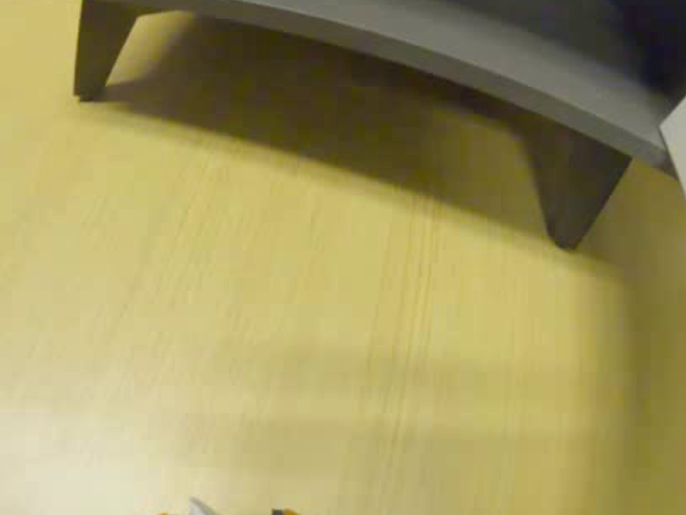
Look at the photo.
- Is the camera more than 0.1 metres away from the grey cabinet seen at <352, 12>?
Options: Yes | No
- Yes
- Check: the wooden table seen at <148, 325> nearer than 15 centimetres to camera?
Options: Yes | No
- No
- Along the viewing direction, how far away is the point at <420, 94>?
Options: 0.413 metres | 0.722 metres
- 0.413 metres
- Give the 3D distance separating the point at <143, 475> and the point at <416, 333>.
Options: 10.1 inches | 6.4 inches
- 6.4 inches
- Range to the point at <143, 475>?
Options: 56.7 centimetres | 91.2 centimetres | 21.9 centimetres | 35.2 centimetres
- 21.9 centimetres
